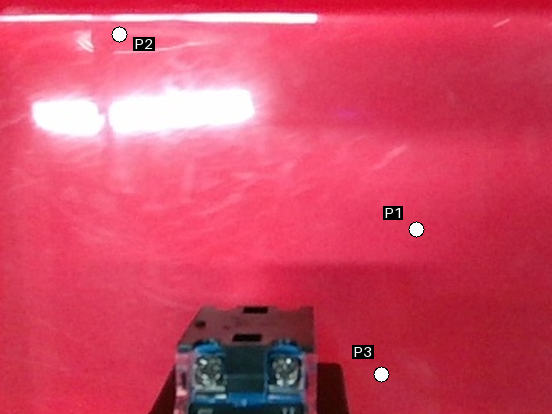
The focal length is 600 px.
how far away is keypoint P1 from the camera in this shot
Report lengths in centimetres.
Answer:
18.3
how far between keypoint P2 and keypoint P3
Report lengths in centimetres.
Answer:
13.5
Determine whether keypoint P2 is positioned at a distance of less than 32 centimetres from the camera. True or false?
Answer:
True.
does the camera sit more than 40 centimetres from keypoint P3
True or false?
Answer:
False.
